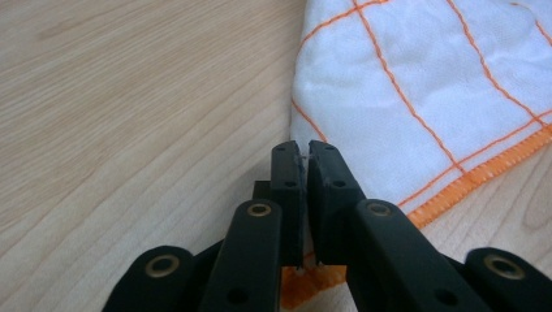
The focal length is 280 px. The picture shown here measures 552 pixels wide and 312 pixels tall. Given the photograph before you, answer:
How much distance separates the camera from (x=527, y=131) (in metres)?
0.125

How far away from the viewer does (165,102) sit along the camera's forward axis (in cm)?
13.5

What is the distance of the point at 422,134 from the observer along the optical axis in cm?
11.3

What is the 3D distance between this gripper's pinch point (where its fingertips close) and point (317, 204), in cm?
3.2

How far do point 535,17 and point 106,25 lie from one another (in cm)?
23.4

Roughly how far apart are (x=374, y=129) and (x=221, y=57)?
0.085 metres

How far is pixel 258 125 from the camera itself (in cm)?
12.9

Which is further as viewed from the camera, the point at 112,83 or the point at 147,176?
the point at 112,83

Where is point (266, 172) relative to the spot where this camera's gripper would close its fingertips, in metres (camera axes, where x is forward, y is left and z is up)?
(0.005, 0.014, 0.001)

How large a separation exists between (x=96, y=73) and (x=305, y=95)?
0.106 meters

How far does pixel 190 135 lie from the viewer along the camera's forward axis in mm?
127

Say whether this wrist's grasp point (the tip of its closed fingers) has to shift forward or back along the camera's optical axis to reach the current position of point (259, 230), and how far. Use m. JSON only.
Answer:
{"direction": "back", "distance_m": 0.050}

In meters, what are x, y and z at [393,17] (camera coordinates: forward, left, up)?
(0.142, -0.060, 0.070)

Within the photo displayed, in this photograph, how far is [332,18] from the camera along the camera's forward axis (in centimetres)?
14.3

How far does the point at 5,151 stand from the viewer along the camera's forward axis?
0.406 ft

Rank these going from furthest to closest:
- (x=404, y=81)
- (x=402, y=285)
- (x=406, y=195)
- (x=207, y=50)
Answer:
(x=207, y=50) > (x=404, y=81) > (x=406, y=195) > (x=402, y=285)

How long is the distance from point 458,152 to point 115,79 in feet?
0.520

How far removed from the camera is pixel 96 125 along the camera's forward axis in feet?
0.424

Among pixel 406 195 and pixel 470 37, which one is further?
pixel 470 37

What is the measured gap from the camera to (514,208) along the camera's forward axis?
111mm

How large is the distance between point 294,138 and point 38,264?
108 millimetres

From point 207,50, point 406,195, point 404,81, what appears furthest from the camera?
point 207,50

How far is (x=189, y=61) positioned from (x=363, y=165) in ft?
0.333

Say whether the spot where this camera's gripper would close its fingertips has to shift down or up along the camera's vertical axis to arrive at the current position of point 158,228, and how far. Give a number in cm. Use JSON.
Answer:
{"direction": "down", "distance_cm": 2.1}

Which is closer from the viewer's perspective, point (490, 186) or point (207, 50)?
point (490, 186)

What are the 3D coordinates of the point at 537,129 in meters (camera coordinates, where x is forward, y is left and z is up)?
(0.126, -0.117, 0.012)

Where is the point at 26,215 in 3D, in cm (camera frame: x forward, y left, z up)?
(11.2, 10.0, -2.4)
